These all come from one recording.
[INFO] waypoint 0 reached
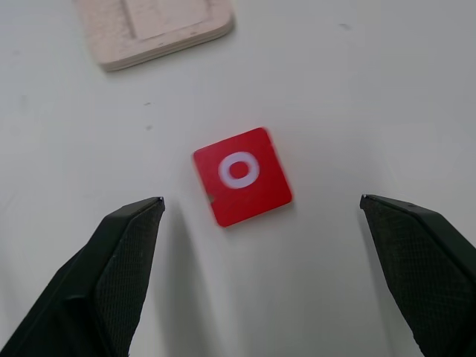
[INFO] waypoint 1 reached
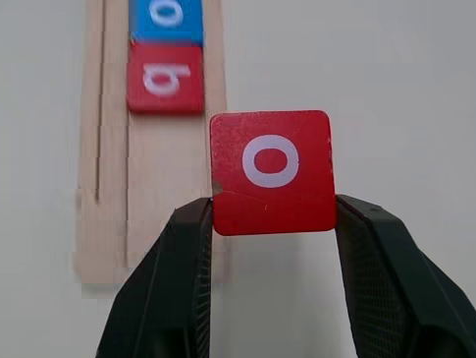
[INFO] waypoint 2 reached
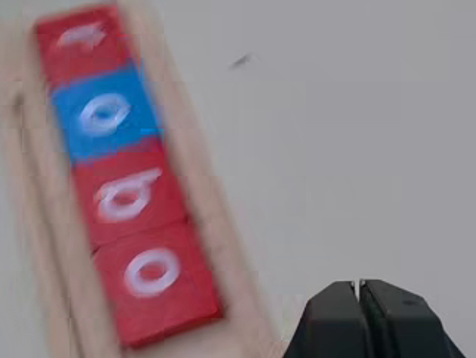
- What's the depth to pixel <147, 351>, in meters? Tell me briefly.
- Roughly 0.176 meters from the viewpoint.
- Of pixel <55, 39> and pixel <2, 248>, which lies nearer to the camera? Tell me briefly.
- Pixel <2, 248> is nearer the lens.
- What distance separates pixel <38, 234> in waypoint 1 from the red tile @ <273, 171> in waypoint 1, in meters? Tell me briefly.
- Approximately 0.114 meters.
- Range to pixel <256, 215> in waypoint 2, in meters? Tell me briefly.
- 0.199 meters or so.
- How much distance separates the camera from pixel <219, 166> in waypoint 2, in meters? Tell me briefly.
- It's about 0.210 meters away.
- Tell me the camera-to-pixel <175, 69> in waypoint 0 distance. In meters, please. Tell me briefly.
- I'd say 0.133 meters.
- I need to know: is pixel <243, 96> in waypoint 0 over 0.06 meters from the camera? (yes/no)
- Yes
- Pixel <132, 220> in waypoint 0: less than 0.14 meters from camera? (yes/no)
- Yes
